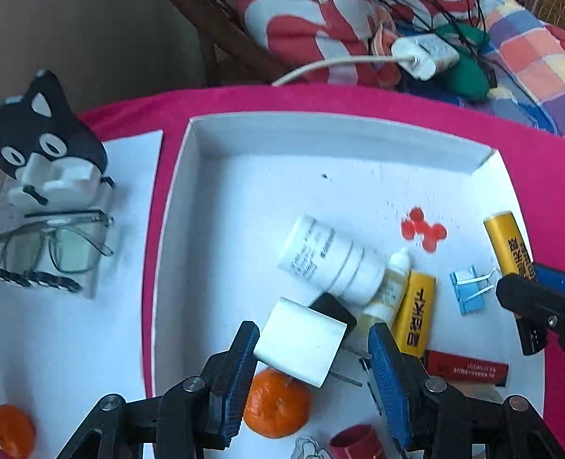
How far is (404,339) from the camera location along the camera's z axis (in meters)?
0.162

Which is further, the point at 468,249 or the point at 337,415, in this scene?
the point at 468,249

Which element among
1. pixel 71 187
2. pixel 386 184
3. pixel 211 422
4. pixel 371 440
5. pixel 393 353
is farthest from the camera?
pixel 386 184

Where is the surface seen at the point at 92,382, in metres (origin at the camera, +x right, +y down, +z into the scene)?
(-0.141, 0.103, 0.155)

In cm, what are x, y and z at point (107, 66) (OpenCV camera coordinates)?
(-31.6, -29.7, 38.9)

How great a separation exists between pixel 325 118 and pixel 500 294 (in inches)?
6.33

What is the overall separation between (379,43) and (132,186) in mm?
286

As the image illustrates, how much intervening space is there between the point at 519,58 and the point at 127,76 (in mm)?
765

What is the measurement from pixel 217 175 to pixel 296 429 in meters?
0.181

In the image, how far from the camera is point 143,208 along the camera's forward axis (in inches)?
8.06

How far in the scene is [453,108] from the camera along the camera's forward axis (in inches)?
10.52

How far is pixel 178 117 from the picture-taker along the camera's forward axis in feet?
0.783

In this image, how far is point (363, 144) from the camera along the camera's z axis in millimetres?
214

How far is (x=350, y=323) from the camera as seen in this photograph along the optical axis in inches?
6.33

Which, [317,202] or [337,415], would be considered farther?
[317,202]

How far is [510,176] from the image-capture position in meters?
0.236

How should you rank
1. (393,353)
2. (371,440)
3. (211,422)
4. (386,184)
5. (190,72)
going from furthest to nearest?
(190,72)
(386,184)
(371,440)
(393,353)
(211,422)

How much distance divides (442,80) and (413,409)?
411 millimetres

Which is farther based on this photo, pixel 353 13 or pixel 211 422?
pixel 353 13

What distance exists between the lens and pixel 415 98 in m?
0.266

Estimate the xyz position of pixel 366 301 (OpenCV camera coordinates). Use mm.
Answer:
(49, 42, 162)

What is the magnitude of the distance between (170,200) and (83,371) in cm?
14.1

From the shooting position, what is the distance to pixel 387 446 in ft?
0.468
